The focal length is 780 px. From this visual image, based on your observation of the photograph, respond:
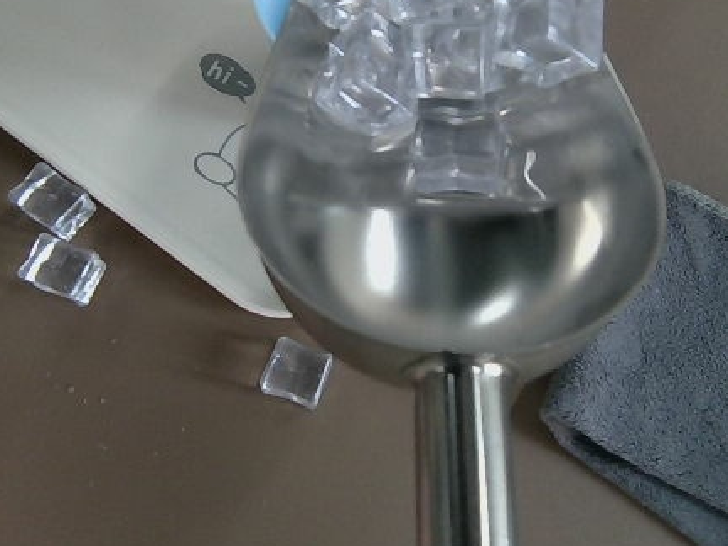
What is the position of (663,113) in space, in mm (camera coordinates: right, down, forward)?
(142, -75, 360)

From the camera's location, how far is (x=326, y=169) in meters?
0.14

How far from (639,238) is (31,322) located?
10.46 inches

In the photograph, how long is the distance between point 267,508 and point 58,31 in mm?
228

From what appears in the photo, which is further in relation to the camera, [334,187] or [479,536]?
[334,187]

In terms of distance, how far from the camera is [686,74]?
0.37m

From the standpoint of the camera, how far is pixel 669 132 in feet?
1.18

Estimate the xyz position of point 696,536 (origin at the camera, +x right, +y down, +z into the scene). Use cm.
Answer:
(13.6, 10.8, 31.6)

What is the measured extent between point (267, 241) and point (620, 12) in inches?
11.77

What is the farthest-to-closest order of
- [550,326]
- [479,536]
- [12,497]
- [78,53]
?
[78,53], [12,497], [550,326], [479,536]

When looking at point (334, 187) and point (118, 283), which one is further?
point (118, 283)

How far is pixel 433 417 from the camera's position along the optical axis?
117 mm

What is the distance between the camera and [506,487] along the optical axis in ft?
0.37

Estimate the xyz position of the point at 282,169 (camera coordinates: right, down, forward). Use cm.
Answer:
(-1.5, -1.9, 14.1)

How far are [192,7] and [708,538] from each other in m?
0.32

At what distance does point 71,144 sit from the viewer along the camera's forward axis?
34.2 centimetres

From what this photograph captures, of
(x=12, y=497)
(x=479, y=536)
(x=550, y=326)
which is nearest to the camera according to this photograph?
(x=479, y=536)

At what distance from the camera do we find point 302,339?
1.083 feet

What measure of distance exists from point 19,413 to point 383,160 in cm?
24.1

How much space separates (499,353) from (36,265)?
25.3 centimetres

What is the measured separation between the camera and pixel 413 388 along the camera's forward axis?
0.408ft

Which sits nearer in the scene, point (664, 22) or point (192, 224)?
point (192, 224)

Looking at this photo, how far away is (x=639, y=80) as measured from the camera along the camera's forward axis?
0.36 metres
